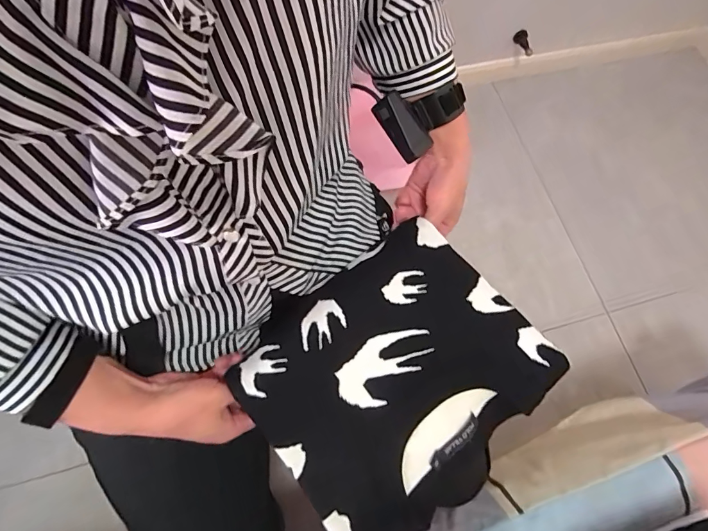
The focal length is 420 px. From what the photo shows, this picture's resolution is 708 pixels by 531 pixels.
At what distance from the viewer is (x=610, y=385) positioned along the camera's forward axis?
97.7 cm

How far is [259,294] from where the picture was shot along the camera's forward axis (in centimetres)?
39.8

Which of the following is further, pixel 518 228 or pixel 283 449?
pixel 518 228

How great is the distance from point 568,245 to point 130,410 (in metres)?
1.08

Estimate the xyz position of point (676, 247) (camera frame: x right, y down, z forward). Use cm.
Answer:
(87.2, -4.8, 107.4)

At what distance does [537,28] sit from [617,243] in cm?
64.9

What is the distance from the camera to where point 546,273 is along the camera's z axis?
1.08 meters

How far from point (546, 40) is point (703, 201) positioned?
680 millimetres

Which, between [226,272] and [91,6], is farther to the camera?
[226,272]

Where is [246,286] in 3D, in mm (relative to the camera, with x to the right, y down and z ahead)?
(-97, 19, 388)

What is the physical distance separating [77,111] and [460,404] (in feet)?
1.21

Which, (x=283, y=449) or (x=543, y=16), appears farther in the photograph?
(x=543, y=16)

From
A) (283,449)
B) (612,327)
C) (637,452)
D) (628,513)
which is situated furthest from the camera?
(612,327)

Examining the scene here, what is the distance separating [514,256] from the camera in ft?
3.57

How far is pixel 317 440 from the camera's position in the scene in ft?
1.32

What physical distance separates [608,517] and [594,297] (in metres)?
0.68

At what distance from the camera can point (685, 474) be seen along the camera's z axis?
524mm

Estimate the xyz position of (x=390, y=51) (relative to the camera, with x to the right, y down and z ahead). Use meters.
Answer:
(0.036, -0.211, 0.403)

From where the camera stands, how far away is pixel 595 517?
1.647ft

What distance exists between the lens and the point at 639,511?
1.644 feet

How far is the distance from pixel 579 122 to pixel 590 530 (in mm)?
1148

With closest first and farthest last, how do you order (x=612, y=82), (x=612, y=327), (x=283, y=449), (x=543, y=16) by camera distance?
(x=283, y=449), (x=612, y=327), (x=543, y=16), (x=612, y=82)

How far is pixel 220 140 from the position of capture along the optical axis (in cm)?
21.6
